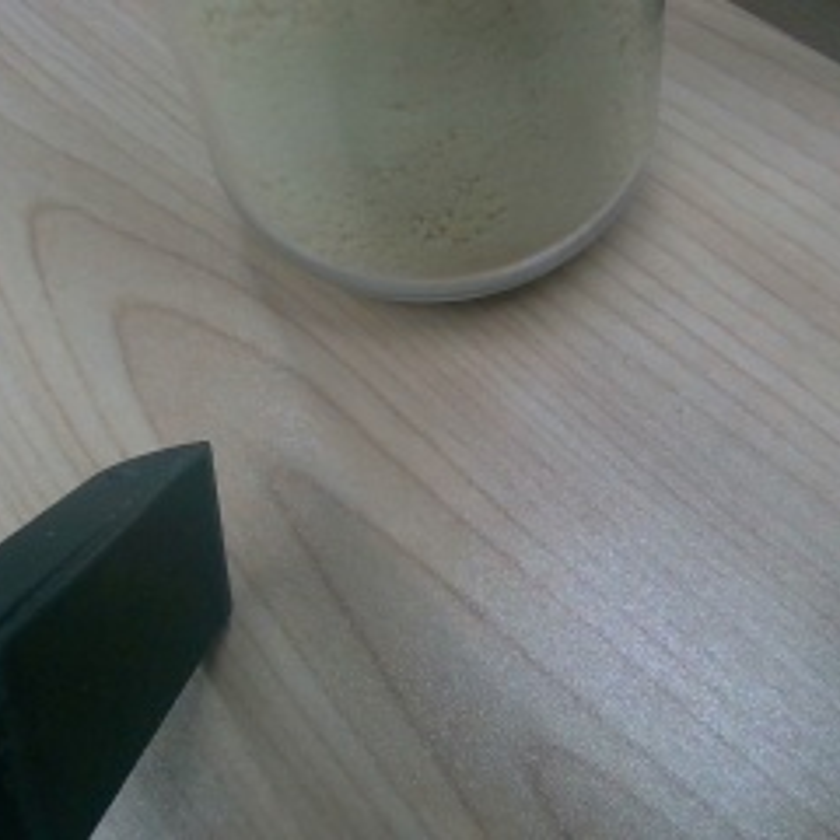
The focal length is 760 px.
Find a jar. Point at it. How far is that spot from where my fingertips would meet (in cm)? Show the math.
Where the fingertips would meet: at (580, 464), depth ≈ 11.2 cm
Jar: at (428, 141), depth ≈ 9.1 cm
Forward = object depth − fingertip depth = 9.1 − 11.2 = -2.1 cm
Right of the fingertips ≈ -2.0 cm
Down from the fingertips ≈ -4.0 cm
Distance = √(forward² + right² + down²) = √((-2.1)² + (-2.0)² + (-4.0)²) = 4.9 cm
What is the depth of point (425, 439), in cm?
11.1
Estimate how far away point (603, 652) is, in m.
0.10
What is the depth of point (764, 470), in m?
0.11
